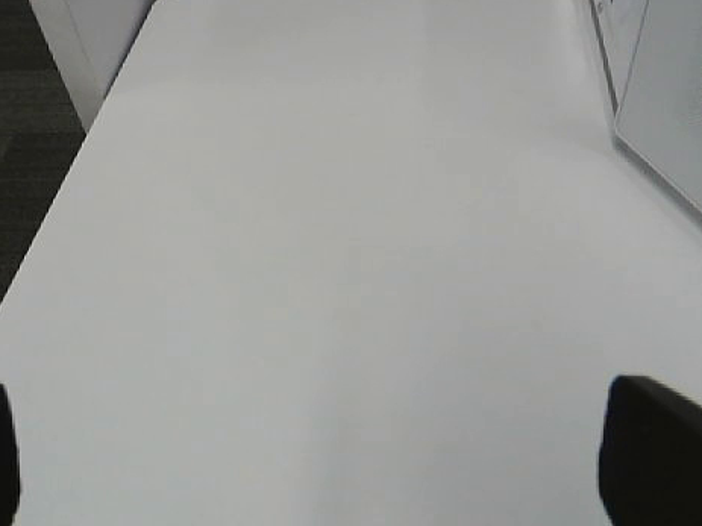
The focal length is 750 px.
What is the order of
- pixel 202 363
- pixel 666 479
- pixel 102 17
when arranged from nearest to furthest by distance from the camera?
pixel 666 479 → pixel 202 363 → pixel 102 17

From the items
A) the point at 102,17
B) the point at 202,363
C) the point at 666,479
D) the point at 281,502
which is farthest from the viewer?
the point at 102,17

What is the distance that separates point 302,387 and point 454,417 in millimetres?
76

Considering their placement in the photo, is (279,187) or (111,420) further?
(279,187)

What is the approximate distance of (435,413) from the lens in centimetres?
36.5

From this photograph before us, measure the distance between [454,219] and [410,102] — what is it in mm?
116

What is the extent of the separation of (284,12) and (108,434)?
0.382 m

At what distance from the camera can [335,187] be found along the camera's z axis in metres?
0.472

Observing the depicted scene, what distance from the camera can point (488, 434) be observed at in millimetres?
356

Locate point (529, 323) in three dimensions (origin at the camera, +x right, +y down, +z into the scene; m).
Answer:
(0.092, 0.031, 0.395)

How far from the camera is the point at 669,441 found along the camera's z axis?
105 millimetres

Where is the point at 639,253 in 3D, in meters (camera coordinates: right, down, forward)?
(0.157, -0.005, 0.422)

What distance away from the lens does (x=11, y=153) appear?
1774 mm

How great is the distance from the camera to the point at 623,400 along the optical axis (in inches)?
4.61

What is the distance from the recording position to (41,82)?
6.417 ft

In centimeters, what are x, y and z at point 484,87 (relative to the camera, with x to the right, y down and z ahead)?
(9.3, -12.3, 52.7)

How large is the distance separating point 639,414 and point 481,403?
0.259 m

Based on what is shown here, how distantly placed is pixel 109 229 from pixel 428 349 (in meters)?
0.213

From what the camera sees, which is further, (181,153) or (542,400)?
(181,153)

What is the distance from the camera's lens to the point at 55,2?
0.498 m

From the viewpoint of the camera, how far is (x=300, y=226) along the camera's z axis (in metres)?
0.451

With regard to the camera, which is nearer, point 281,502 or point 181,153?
point 281,502

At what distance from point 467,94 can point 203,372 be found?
0.890 feet
